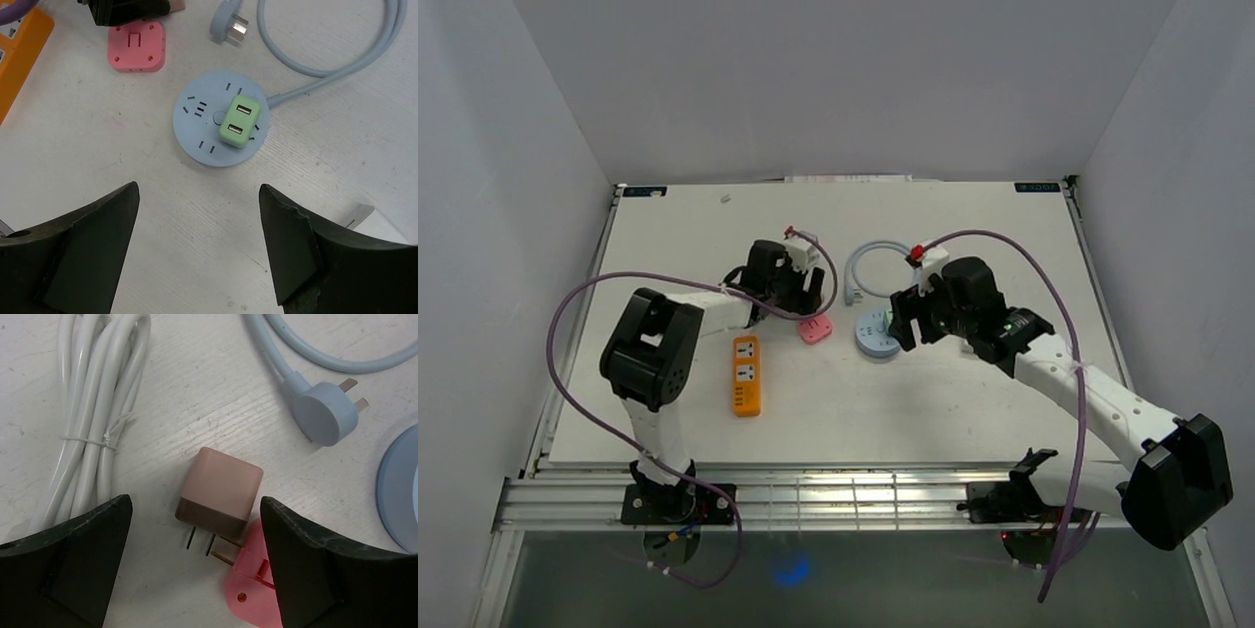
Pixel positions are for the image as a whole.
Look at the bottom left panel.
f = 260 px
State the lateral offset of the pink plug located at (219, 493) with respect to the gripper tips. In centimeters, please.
right 1.4

